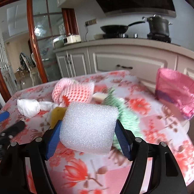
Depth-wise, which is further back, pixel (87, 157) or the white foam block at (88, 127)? Pixel (87, 157)
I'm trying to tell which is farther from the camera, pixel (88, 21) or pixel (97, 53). Pixel (88, 21)
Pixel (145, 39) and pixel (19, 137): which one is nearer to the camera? Pixel (19, 137)
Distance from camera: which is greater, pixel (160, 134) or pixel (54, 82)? Pixel (54, 82)
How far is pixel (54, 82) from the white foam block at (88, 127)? 49.3cm
